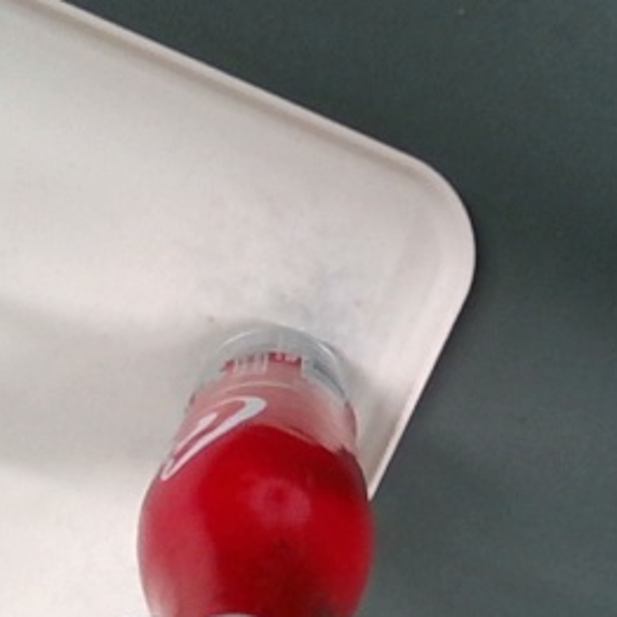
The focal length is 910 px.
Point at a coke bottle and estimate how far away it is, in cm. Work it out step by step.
Position in the image: (248, 505)
Opposite edges: (147, 602), (359, 602)
Size in pixels = 359 − 147 = 212 px
Actual size ≈ 3.7 cm
Distance = focal length × actual size ÷ size in pixels = 910 × 3.7 ÷ 212 = 15.9 cm
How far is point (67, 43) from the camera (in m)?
0.29
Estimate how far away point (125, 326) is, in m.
0.31
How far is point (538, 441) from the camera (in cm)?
32.2
